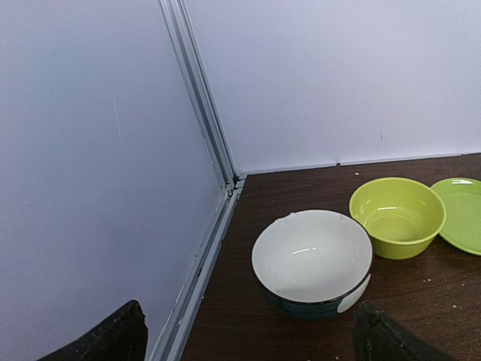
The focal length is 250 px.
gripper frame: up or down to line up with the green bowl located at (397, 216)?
The gripper should go down.
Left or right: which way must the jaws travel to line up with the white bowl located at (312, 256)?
Looks like right.
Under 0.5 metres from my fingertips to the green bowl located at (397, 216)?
yep
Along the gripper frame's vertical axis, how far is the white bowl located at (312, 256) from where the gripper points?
It's 8.8 centimetres down in the gripper's frame.
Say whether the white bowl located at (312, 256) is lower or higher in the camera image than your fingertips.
In the camera image, the white bowl located at (312, 256) appears higher than the fingertips.
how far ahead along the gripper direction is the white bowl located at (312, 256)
The white bowl located at (312, 256): 14.6 centimetres.
